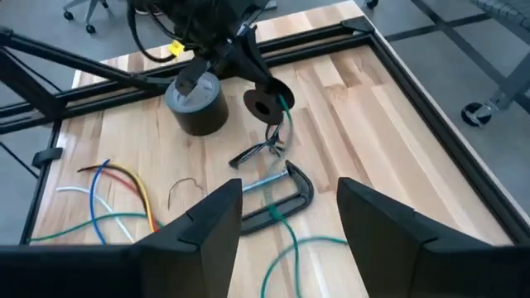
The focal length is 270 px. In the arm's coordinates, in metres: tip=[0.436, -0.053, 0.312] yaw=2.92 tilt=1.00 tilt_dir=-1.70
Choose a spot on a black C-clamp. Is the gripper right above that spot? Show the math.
Black C-clamp: at (302, 195)
Where the gripper would land: (302, 297)
Error right in the picture: about 0.010 m
Error up in the picture: about 0.141 m
Picture right, in the arm's axes = (cos(yaw), sin(yaw)) = (cos(2.92), sin(2.92)) = (-0.976, 0.220)
Picture up, in the arm's axes = (-sin(yaw), cos(yaw)) = (-0.220, -0.976)
Move = error right * picture right + error up * picture up = 0.010 * (-0.976, 0.220) + 0.141 * (-0.220, -0.976) = (-0.041, -0.135) m
New position = tip + move = (0.436, -0.053) + (-0.041, -0.135) = (0.395, -0.188) m
Distance to move = sqrt((-0.041)^2 + (-0.135)^2) = 0.141 m
Lined up (within 0.02 m)? 0.141 >= 0.02, so no
